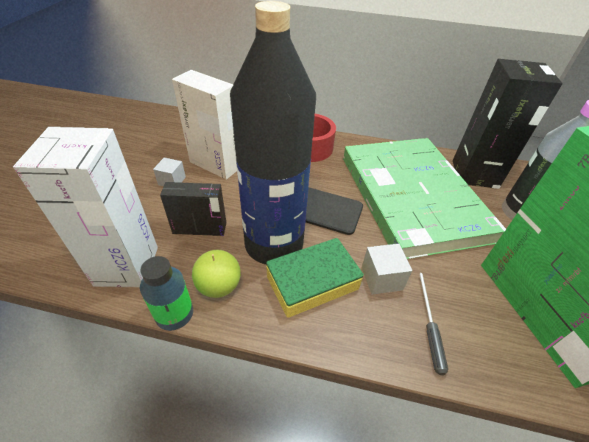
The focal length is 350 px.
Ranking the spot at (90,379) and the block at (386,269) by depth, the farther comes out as the spot at (90,379).
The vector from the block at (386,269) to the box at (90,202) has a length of 34 centimeters.
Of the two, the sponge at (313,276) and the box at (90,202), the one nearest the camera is the box.
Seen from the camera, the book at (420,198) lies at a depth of 56 centimeters.
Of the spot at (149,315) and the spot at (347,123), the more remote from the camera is the spot at (347,123).
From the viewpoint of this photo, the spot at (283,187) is 39 centimeters away.
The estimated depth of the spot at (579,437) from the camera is 37 centimeters.
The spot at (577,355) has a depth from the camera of 38 centimeters.
